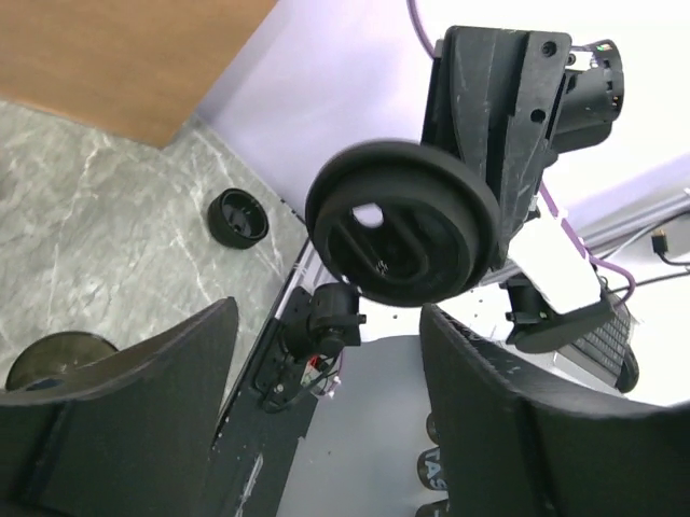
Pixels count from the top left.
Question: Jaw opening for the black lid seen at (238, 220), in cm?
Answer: 8.6

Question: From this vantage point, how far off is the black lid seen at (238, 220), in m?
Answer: 0.631

